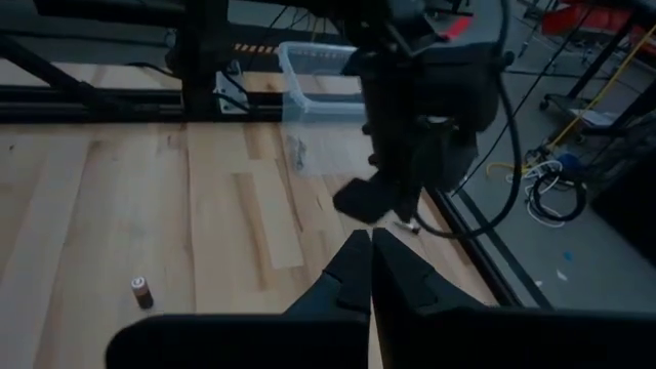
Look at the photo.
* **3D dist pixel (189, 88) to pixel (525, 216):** 1970mm
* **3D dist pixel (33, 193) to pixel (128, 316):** 223mm
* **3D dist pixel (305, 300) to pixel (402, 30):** 298mm
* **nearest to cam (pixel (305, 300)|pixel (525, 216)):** pixel (305, 300)
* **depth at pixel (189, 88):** 550mm
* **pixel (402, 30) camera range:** 302mm
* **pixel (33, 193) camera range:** 420mm
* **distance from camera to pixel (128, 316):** 346mm
